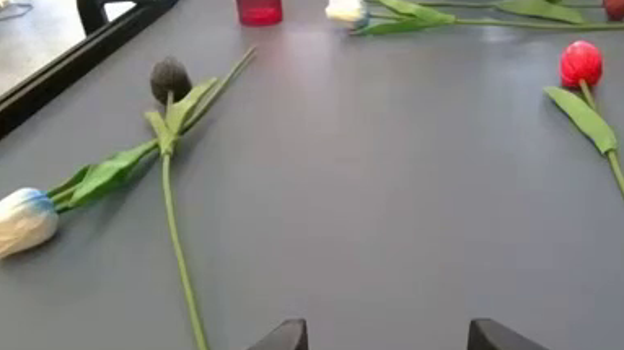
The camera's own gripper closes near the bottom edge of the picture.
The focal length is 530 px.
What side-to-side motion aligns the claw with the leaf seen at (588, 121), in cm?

Right: 17.6 centimeters

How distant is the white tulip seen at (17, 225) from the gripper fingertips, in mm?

Approximately 284 millimeters

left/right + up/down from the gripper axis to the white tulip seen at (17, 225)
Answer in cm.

Left: 20.1 centimeters; down: 3.4 centimeters

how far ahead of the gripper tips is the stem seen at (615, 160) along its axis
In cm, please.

Approximately 26.8 centimeters

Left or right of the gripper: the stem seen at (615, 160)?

Right

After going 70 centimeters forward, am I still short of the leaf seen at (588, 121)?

No

